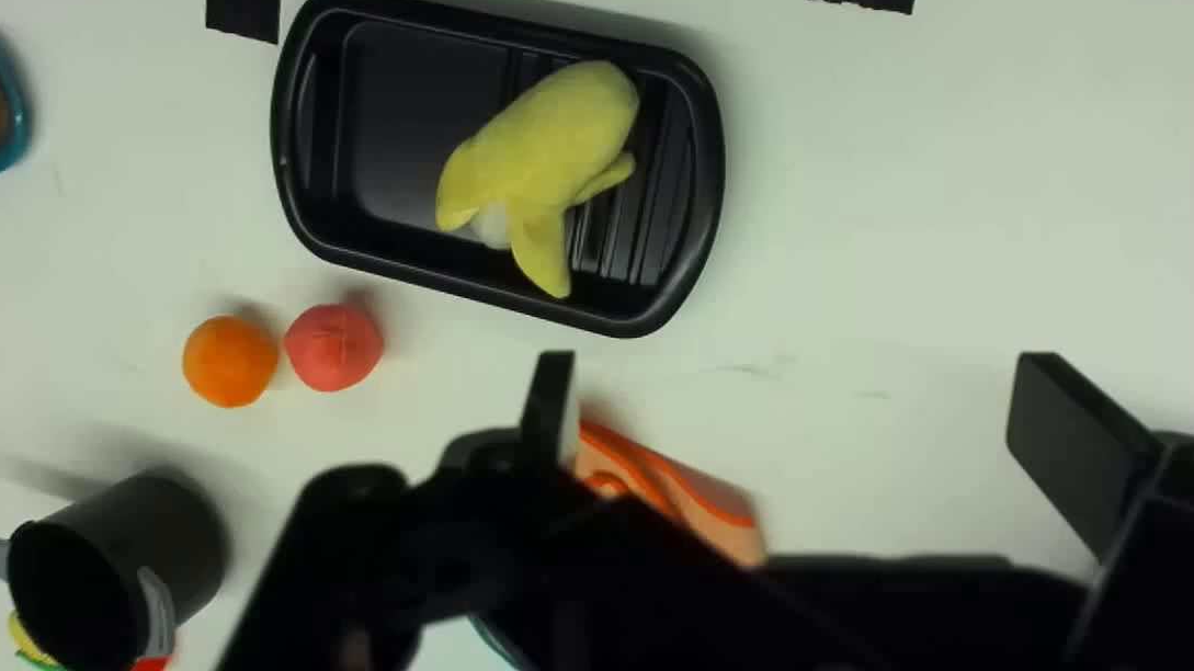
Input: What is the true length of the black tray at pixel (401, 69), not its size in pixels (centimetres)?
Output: 25 cm
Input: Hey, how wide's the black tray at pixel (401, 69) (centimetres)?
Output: 15 cm
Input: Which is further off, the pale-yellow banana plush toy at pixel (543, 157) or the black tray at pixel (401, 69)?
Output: the black tray
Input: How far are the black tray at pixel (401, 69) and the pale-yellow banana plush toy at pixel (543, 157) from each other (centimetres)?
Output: 13 cm
